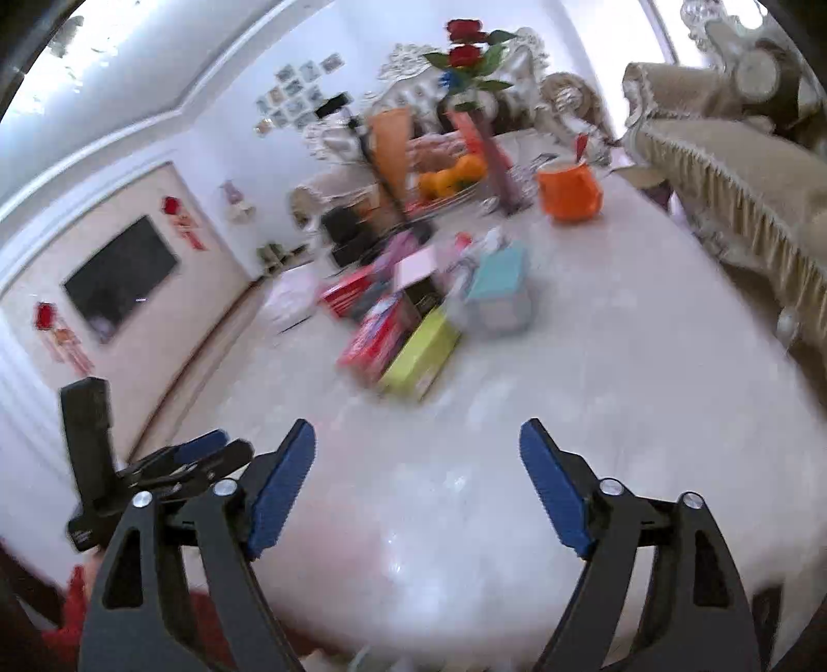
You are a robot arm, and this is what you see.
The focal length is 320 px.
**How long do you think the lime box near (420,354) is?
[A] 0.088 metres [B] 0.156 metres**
[A] 0.088 metres

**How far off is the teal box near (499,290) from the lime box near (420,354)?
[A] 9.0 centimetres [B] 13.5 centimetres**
[A] 9.0 centimetres

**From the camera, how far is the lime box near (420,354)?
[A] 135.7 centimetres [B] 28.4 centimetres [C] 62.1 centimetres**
[B] 28.4 centimetres

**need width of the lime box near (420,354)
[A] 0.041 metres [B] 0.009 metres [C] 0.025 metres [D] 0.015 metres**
[A] 0.041 metres

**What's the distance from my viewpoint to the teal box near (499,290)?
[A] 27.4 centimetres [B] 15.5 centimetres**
[A] 27.4 centimetres

